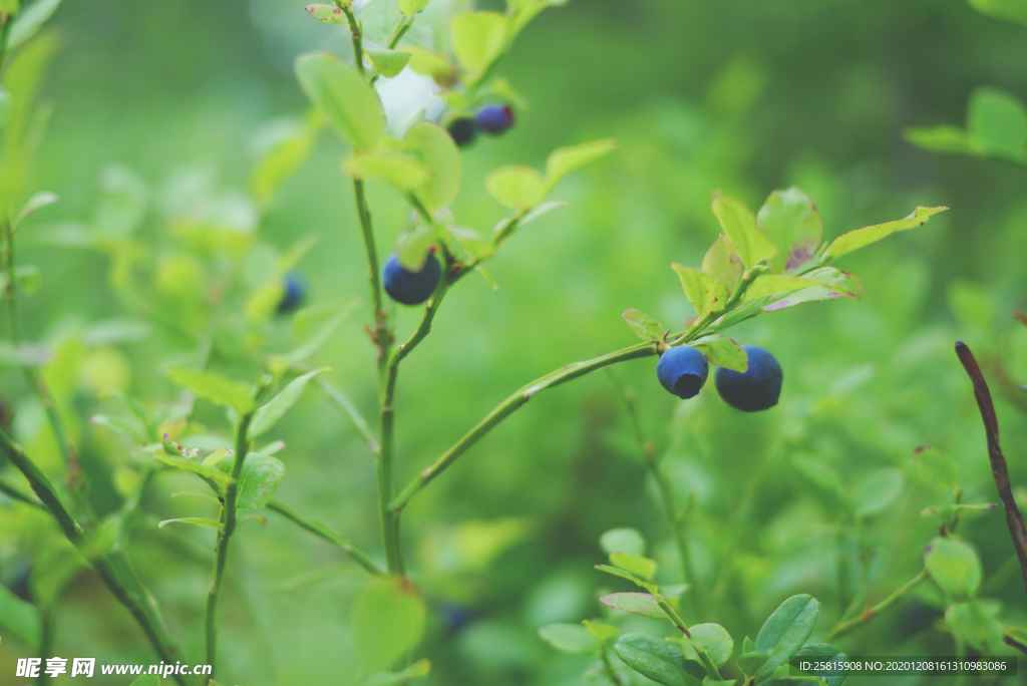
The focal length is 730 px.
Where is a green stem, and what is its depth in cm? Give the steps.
Location: (515, 406)
Opposite edges: (391, 505), (650, 341)
Apparent size = √((650 - 391)² + (505 - 341)²) = 307 px
Actual size ≈ 3.5 cm
Depth = focal length · actual size / apparent size = 730 · 3.5 / 307 = 8.3 cm
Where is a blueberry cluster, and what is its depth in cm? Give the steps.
Location: (727, 381)
Opposite edges: (656, 368), (779, 385)
Apparent size = √((779 - 656)² + (385 - 368)²) = 124 px
Actual size ≈ 1.5 cm
Depth = focal length · actual size / apparent size = 730 · 1.5 / 124 = 8.8 cm
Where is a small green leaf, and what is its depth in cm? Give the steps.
Location: (879, 232)
Opposite edges: (823, 256), (947, 208)
Apparent size = √((947 - 823)² + (256 - 208)²) = 133 px
Actual size ≈ 1.5 cm
Depth = focal length · actual size / apparent size = 730 · 1.5 / 133 = 8.2 cm
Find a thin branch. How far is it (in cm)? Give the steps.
Location: (327, 537)
Opposite edges: (270, 500), (384, 572)
Apparent size = √((384 - 270)² + (572 - 500)²) = 135 px
Actual size ≈ 1.7 cm
Depth = focal length · actual size / apparent size = 730 · 1.7 / 135 = 9.2 cm
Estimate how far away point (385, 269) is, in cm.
8.9
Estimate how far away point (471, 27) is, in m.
0.100
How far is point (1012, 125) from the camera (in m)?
0.126
